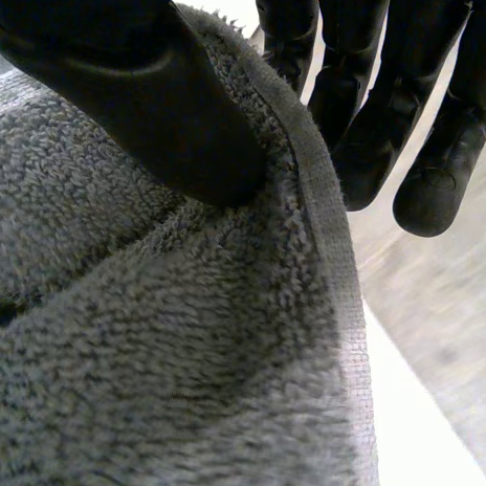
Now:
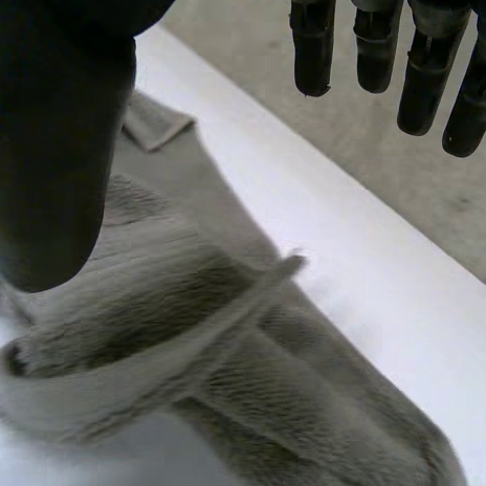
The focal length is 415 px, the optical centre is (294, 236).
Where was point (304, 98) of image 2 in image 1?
hidden
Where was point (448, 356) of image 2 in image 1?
out of view
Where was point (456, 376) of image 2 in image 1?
out of view
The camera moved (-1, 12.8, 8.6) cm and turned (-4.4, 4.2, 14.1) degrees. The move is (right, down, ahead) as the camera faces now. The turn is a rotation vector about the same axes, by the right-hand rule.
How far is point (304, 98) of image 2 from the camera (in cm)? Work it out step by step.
In image 1: hidden, so can't triangulate
Depth by eye ≈ 71.1 cm
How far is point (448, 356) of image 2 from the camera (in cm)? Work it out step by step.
In image 1: out of view, so can't triangulate
Depth by eye ≈ 43.2 cm
